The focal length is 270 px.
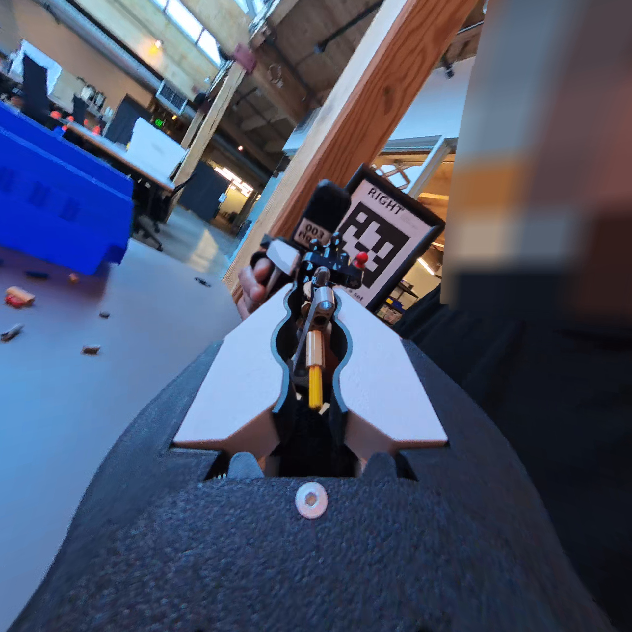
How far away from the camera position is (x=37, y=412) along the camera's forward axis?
152mm

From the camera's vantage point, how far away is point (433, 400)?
0.243ft

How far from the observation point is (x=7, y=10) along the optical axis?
167.56 inches

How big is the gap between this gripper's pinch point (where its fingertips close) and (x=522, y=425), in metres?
0.221

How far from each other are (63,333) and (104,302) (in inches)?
3.14

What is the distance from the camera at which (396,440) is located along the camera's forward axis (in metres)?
0.064

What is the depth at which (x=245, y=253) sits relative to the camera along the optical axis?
86.4cm

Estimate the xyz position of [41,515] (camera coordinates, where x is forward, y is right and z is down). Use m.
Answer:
(0.116, -0.121, 0.088)

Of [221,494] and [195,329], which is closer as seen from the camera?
[221,494]

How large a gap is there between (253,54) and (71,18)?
3.337 metres

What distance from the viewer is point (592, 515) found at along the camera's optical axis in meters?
0.183

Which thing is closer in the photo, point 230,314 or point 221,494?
point 221,494

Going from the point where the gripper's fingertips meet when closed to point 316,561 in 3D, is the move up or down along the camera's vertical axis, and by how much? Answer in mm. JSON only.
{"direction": "down", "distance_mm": 54}

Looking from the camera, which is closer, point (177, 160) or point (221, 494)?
point (221, 494)

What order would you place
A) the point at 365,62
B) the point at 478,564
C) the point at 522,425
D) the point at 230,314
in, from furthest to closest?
the point at 365,62
the point at 230,314
the point at 522,425
the point at 478,564

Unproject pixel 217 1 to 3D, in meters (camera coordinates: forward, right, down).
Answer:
(3.756, -1.401, -4.459)

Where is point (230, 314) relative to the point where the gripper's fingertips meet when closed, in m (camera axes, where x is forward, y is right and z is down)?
(0.326, -0.155, 0.011)

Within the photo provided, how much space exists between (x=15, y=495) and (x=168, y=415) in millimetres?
119

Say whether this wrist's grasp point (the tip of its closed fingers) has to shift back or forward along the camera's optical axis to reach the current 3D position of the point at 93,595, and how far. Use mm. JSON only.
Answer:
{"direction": "back", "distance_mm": 114}

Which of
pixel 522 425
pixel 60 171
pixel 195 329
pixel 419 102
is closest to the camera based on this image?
pixel 522 425

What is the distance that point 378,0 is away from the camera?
8.828 feet

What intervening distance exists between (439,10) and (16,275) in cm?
109.1

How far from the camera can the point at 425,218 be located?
1.978 feet

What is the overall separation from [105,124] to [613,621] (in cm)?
710.1

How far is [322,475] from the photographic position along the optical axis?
175 millimetres

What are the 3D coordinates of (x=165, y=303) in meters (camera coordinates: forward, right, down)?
(0.362, -0.206, -0.017)

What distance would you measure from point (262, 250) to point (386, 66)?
0.595 metres
